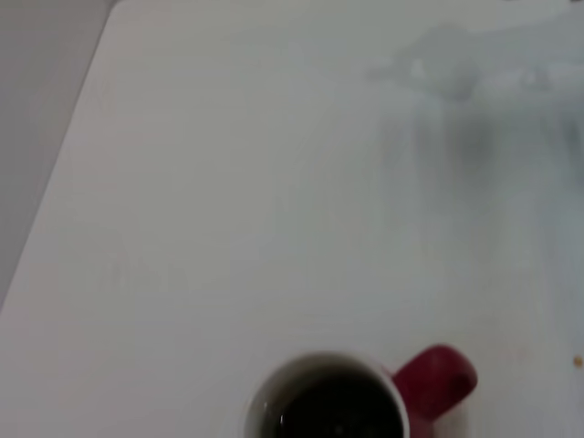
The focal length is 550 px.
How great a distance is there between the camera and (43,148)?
54.7cm

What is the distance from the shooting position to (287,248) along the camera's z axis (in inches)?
16.05

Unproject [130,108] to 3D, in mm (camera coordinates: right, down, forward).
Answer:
(-157, -114, 564)

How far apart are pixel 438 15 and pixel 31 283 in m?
0.418

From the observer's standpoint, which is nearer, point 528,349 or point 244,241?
point 528,349

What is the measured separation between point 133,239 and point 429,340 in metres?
0.255

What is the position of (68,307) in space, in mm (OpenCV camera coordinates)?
(-175, 70, 452)

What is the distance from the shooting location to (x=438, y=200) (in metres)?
0.386

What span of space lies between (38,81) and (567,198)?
0.480 m

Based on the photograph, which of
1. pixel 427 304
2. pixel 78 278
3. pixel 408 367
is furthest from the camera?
pixel 78 278

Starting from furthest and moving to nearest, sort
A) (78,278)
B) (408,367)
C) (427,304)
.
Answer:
(78,278) > (427,304) > (408,367)

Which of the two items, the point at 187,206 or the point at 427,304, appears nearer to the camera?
the point at 427,304

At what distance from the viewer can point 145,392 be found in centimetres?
38.5

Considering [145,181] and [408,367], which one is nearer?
[408,367]

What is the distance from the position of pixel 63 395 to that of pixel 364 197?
26.4cm

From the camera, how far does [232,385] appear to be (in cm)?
36.6

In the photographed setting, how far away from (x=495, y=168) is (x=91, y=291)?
322 millimetres

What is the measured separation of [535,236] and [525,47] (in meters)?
0.167

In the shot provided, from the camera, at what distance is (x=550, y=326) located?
32.0 cm

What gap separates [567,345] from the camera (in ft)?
1.023

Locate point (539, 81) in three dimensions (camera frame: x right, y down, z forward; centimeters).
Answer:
(18.5, -10.2, 41.0)

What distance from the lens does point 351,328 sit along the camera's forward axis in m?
0.358

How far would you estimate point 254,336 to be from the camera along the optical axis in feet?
1.246
